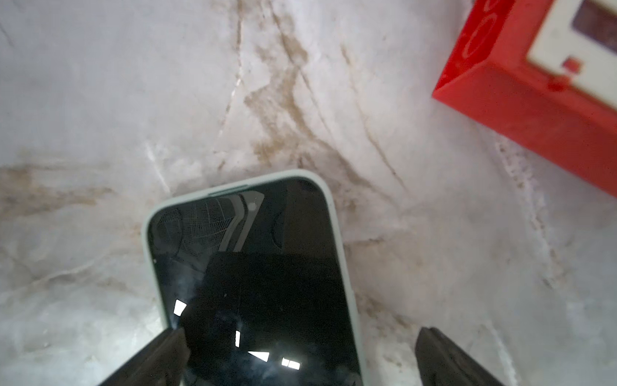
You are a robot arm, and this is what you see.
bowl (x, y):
No bowl in this image.
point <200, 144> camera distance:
99 mm.
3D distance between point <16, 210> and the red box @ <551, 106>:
197 mm.
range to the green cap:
No green cap in this image.
